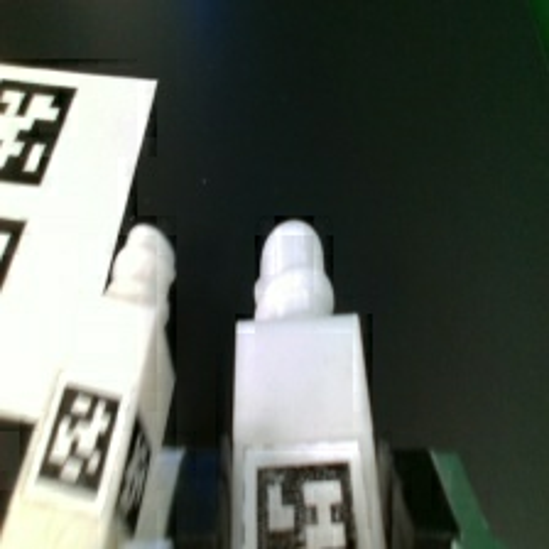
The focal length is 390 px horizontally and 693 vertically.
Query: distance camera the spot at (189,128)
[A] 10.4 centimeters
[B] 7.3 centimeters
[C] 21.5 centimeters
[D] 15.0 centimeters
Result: C
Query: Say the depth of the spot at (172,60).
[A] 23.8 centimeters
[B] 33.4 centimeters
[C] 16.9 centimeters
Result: A
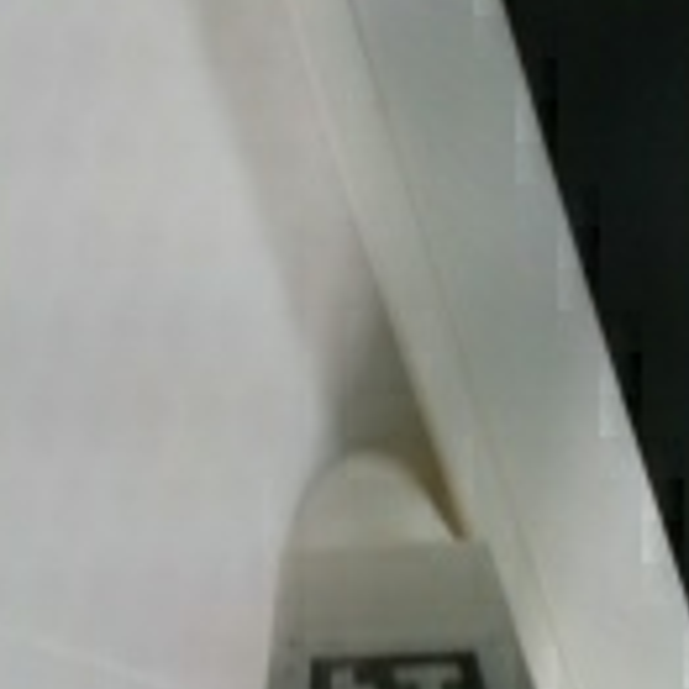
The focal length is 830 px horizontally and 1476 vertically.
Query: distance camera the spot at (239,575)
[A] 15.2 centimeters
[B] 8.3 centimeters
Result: A
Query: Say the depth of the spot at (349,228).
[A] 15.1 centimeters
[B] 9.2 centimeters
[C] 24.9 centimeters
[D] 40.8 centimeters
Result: A
